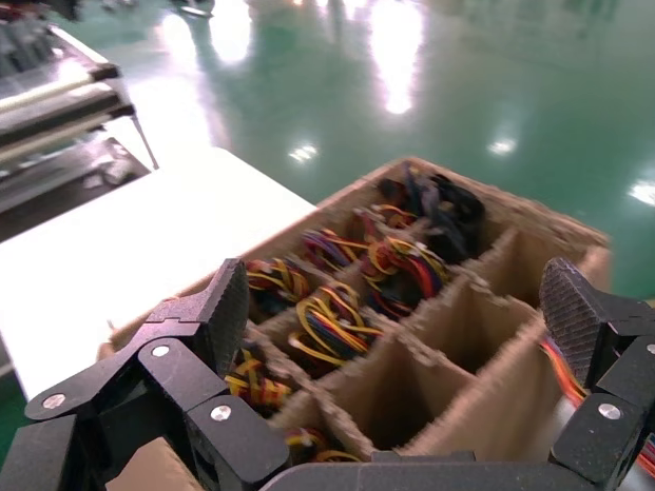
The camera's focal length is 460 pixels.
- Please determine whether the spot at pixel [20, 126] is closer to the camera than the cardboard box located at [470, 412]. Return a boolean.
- false
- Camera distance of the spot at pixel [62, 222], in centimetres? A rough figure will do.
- It's roughly 102 cm from the lens.
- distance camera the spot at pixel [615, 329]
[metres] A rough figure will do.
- Maybe 0.10 m.
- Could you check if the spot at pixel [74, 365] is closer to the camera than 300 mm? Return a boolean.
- false
